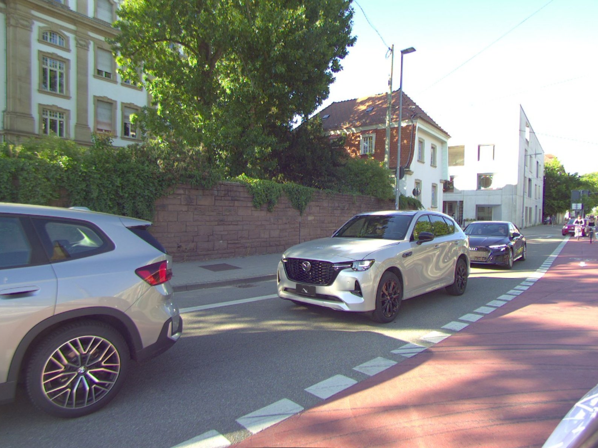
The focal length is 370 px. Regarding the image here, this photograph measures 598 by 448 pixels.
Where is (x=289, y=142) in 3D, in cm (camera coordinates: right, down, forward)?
(-43, -368, 1734)

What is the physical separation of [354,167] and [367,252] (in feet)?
51.4

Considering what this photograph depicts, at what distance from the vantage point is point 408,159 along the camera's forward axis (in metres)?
25.7

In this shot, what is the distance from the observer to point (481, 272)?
1030 centimetres

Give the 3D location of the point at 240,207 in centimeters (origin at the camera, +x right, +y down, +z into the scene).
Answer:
(-196, -55, 1228)

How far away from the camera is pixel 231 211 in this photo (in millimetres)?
12000

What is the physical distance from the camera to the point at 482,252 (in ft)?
36.8

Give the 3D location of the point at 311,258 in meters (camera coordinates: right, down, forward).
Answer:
(0.19, 0.49, 5.52)

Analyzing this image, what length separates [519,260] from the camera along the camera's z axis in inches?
507

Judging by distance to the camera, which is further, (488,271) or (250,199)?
(250,199)

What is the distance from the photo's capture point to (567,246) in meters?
18.6

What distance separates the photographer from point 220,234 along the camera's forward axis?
1174 cm

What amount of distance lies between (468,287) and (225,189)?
744 centimetres

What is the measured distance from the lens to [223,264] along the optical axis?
34.2ft

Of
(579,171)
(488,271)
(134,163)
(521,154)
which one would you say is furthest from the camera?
(579,171)

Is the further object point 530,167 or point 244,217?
point 530,167

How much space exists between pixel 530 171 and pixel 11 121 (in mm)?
54823

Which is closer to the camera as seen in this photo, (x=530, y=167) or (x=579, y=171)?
(x=530, y=167)

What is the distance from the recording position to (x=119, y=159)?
31.7 feet

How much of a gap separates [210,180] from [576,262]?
1198cm

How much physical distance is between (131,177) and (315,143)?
10840 mm

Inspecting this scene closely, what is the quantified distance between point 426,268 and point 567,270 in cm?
681

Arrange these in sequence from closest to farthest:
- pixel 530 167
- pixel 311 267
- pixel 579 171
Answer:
pixel 311 267, pixel 530 167, pixel 579 171
